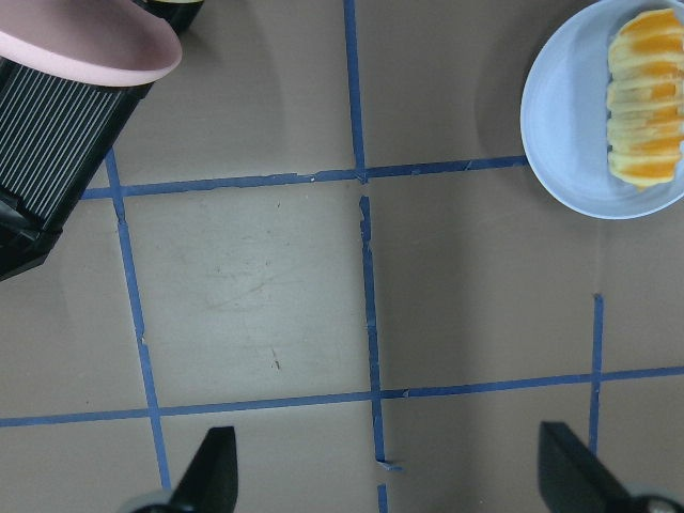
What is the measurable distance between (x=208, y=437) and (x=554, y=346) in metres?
0.476

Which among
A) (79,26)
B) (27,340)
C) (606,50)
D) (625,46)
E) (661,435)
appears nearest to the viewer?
(79,26)

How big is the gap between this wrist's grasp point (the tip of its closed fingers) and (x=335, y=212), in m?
0.351

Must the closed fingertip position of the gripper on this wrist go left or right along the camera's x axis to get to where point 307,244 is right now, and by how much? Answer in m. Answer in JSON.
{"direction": "left", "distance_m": 0.051}

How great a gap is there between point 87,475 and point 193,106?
16.68 inches

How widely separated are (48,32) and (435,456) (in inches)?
20.91

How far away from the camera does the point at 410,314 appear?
522mm

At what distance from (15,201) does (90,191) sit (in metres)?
0.067

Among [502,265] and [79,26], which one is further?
[502,265]

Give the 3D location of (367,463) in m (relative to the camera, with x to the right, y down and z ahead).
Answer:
(0.025, 0.232, 0.560)

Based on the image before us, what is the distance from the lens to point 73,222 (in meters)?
0.489

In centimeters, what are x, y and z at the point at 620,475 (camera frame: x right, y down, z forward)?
(31.9, 25.1, 57.1)

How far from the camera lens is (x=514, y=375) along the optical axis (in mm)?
540

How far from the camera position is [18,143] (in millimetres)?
454

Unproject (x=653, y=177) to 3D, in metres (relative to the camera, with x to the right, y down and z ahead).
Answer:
(0.283, -0.074, 0.453)

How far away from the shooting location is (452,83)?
0.470 m

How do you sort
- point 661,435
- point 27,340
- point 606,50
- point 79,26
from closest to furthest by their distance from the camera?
1. point 79,26
2. point 606,50
3. point 27,340
4. point 661,435

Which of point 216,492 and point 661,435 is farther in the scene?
point 661,435

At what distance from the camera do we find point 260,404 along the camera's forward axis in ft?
1.775

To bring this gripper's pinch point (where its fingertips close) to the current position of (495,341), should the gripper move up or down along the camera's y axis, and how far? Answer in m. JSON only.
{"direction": "down", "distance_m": 0.031}

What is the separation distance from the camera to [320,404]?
21.35 inches

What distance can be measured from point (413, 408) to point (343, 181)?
26.0 centimetres

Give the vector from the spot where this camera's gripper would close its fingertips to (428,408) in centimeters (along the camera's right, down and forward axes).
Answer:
(7.9, 10.8, 38.6)

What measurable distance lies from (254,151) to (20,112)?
0.211 metres

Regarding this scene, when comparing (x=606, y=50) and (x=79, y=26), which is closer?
(x=79, y=26)

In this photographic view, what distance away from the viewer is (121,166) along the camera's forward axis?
1.567 ft

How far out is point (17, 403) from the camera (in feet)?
1.752
